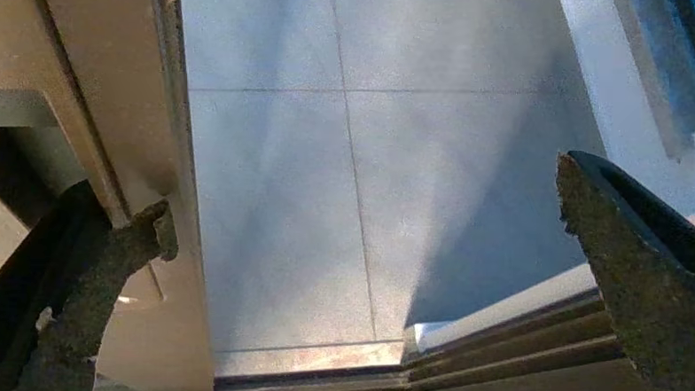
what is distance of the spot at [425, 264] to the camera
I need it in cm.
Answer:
About 131.5 centimeters
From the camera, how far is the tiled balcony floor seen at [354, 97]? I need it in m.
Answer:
About 1.415 meters
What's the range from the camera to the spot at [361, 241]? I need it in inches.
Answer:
About 51.1 inches
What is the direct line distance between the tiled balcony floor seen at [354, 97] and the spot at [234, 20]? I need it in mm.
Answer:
About 360 millimeters
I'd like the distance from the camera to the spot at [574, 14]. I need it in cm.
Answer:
About 153.1 centimeters
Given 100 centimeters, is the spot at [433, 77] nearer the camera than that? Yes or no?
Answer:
No
